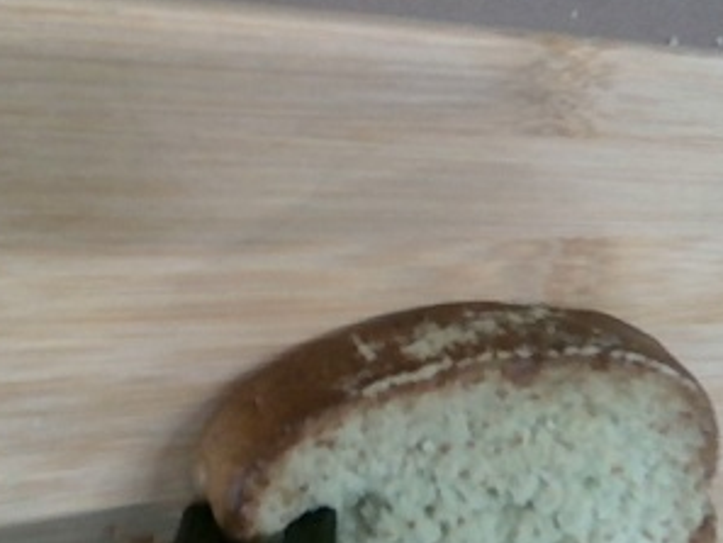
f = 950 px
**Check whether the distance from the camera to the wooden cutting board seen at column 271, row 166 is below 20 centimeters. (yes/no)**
yes

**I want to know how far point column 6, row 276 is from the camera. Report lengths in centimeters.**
13.7 centimeters

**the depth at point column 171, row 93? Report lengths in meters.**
0.138 meters

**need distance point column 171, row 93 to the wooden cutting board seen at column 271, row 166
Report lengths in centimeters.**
2.0 centimeters

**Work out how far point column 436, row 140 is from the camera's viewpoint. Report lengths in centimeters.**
15.9 centimeters

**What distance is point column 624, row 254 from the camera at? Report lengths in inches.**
7.3 inches

